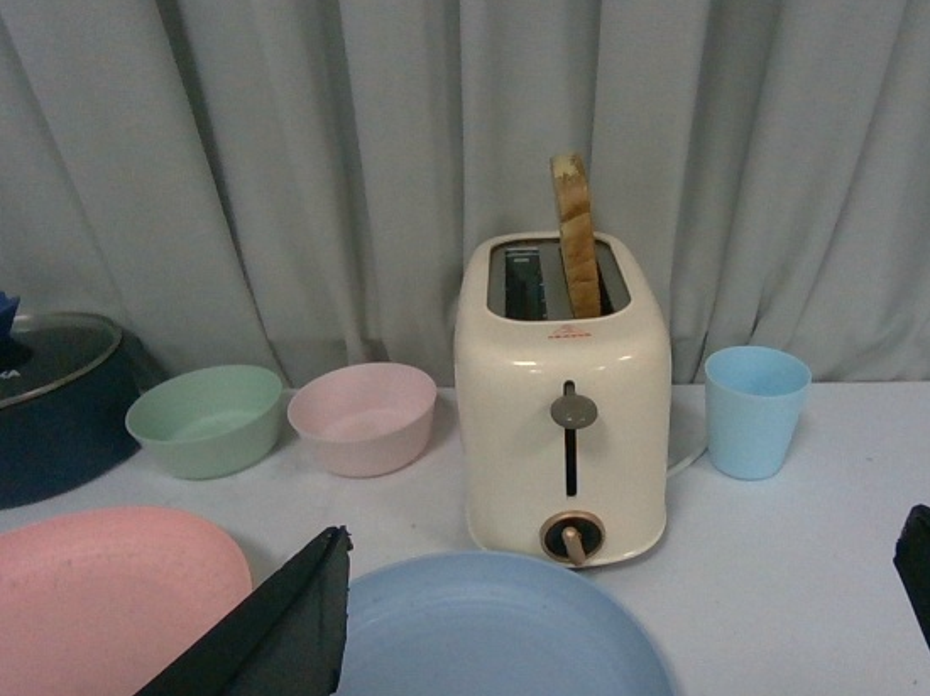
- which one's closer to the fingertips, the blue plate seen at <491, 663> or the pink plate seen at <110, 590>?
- the blue plate
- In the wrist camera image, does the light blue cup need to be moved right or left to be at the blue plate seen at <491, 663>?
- left
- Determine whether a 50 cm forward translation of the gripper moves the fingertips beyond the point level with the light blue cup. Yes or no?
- yes
